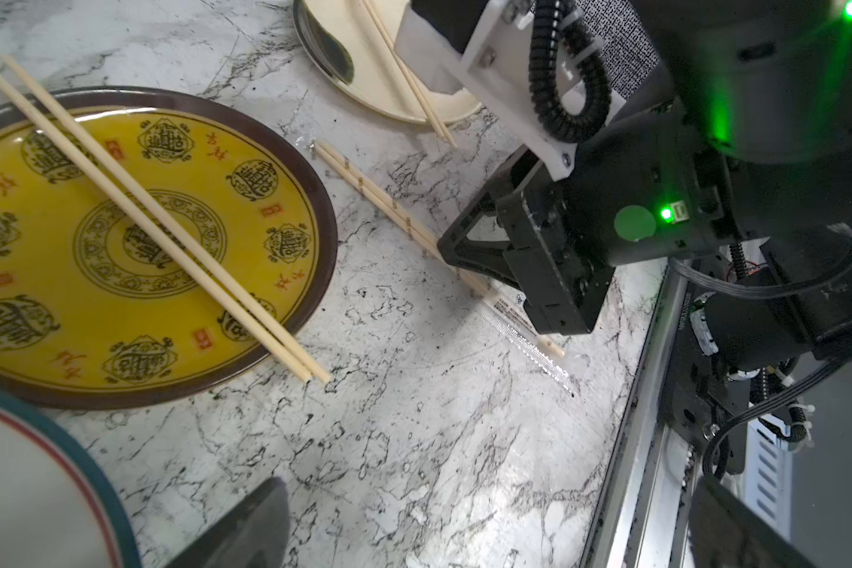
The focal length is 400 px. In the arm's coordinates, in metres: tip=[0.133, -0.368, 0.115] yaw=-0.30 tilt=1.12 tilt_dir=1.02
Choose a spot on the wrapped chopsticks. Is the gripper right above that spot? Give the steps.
Wrapped chopsticks: at (385, 200)
Going straight down, the gripper lands at: (374, 521)
Gap right in the image ~ -0.017 m (measured parallel to the ground, though from here the point appears right of the landing spot)
Gap up in the image ~ 0.160 m
Image right, in the arm's axes = (cos(yaw), sin(yaw)) = (cos(-0.30), sin(-0.30)) = (0.955, -0.296)
Image up, in the arm's axes = (-sin(yaw), cos(yaw)) = (0.296, 0.955)
Move = gap right * image right + gap up * image up = -0.017 * (0.955, -0.296) + 0.160 * (0.296, 0.955) = (0.031, 0.158) m
Target = tip + move = (0.133, -0.368) + (0.031, 0.158) = (0.164, -0.210) m
Length of the move = sqrt(0.031**2 + 0.158**2) = 0.161 m
Lined up (within 0.02 m)? 0.161 >= 0.02, so no
